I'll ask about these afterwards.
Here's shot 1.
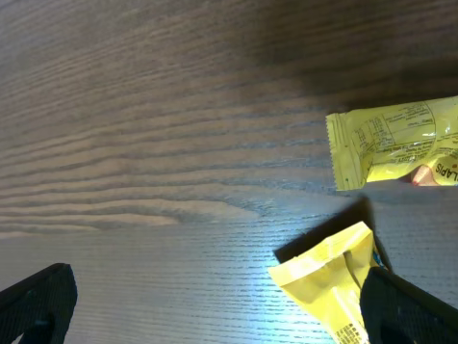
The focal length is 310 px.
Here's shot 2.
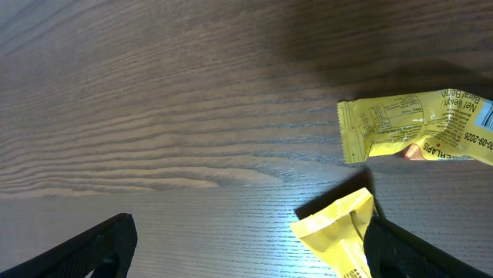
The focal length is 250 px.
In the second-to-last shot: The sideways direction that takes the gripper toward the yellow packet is right.
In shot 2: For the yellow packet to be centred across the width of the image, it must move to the left.
